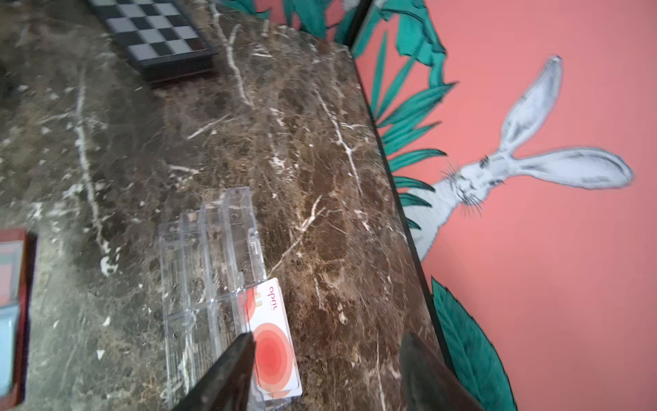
<question>State the distance between the gripper fingertips and the red-orange circle seen at (272, 341). Round it. Reply in plain English.</question>
<answer>Around 14 cm, I'd say.</answer>
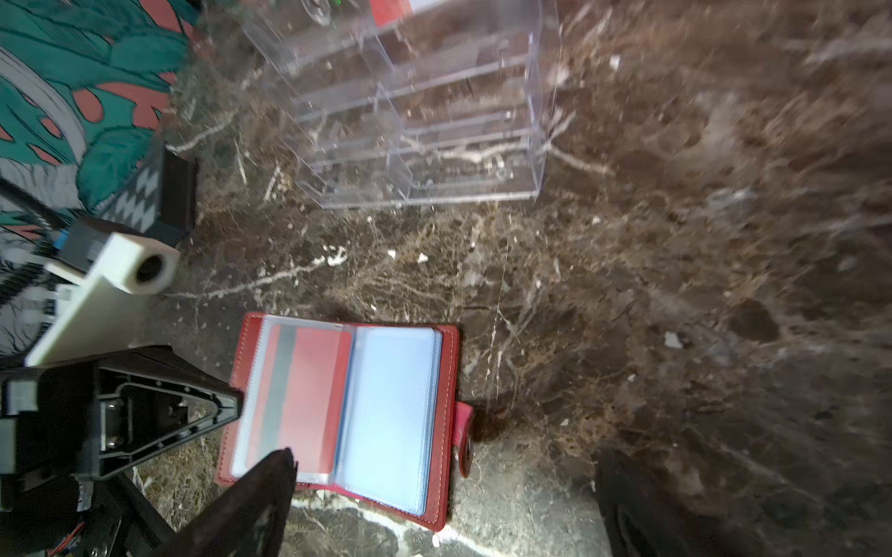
<question>State the distance between the gripper fingertips and the pale blue card seen at (385, 414). Round it. Reply in plain English.</question>
<answer>Around 11 cm, I'd say.</answer>
